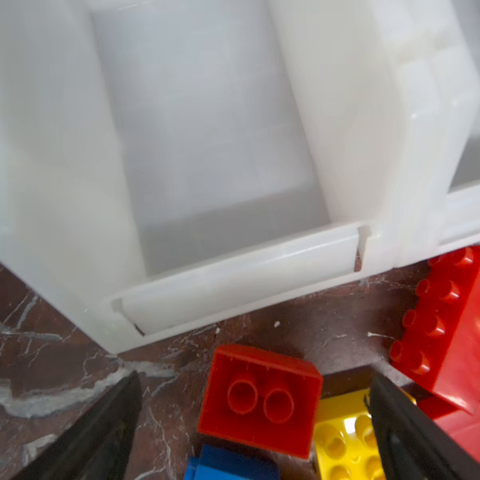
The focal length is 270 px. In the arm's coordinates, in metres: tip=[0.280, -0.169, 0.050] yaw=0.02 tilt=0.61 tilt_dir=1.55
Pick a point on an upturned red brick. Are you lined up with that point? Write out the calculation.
Upturned red brick: at (259, 401)
Spot straight below the gripper: (250, 369)
Offset right in the image ≈ 0.005 m
Offset up in the image ≈ -0.013 m
Image right, in the arm's axes = (cos(yaw), sin(yaw)) = (cos(0.02), sin(0.02)) = (1.000, 0.020)
Image up, in the arm's axes = (-sin(yaw), cos(yaw)) = (-0.020, 1.000)
Move = offset right · image right + offset up · image up = 0.005 · (1.000, 0.020) + (-0.013) · (-0.020, 1.000) = (0.005, -0.013) m
New position = tip + move = (0.280, -0.169) + (0.005, -0.013) = (0.285, -0.182) m
Distance to move = √(0.005² + (-0.013)²) = 0.014 m
Lined up (within 0.02 m)? 0.014 < 0.02, so yes
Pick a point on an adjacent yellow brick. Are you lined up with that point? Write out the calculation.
Adjacent yellow brick: at (336, 440)
Spot straight below the gripper: (250, 369)
Offset right in the image ≈ 0.037 m
Offset up in the image ≈ -0.029 m
Image right, in the arm's axes = (cos(yaw), sin(yaw)) = (cos(0.02), sin(0.02)) = (1.000, 0.020)
Image up, in the arm's axes = (-sin(yaw), cos(yaw)) = (-0.020, 1.000)
Move = offset right · image right + offset up · image up = 0.037 · (1.000, 0.020) + (-0.029) · (-0.020, 1.000) = (0.038, -0.028) m
New position = tip + move = (0.280, -0.169) + (0.038, -0.028) = (0.318, -0.197) m
Distance to move = √(0.038² + (-0.028)²) = 0.047 m
Lined up (within 0.02 m)? 0.047 ≥ 0.02, so no
